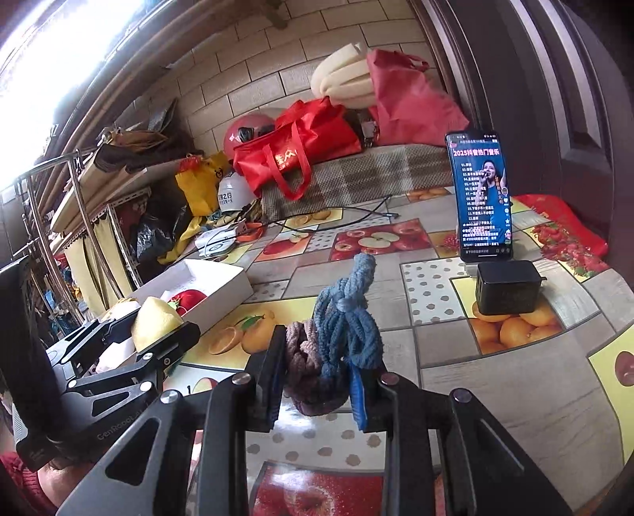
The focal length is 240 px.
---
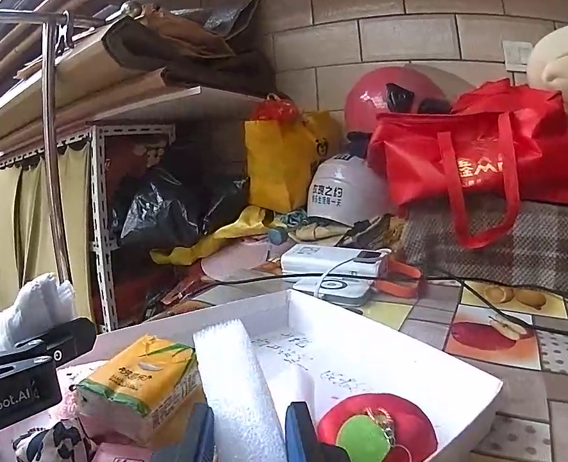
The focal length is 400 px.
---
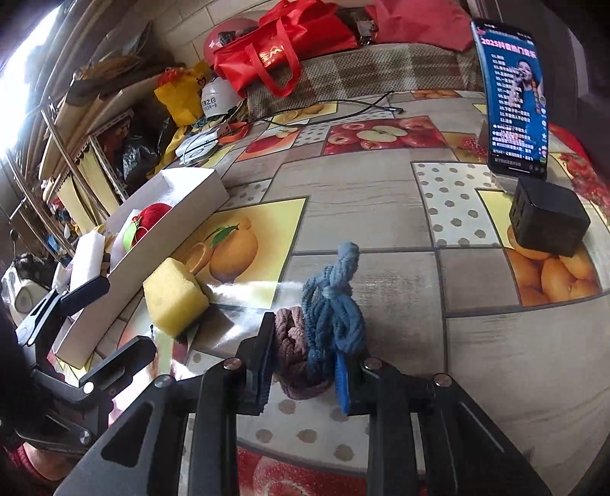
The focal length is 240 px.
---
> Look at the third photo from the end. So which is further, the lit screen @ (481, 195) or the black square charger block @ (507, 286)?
the lit screen
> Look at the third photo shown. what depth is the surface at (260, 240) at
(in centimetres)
19.9 cm
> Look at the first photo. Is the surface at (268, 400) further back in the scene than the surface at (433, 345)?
no
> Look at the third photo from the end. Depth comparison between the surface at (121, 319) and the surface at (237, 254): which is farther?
the surface at (237, 254)
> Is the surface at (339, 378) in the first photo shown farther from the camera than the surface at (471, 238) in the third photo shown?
no
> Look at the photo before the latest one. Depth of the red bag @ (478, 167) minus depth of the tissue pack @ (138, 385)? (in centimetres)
41.0 cm
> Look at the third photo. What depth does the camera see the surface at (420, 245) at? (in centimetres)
14.6 cm
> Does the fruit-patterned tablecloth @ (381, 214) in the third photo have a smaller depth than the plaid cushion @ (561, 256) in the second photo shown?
yes
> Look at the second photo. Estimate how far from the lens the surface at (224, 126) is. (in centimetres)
124.1 cm
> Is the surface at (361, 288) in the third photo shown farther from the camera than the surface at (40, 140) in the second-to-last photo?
no
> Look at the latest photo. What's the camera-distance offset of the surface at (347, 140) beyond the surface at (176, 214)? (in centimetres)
5.9 cm
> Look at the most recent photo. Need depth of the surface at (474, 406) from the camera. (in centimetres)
4.7 cm
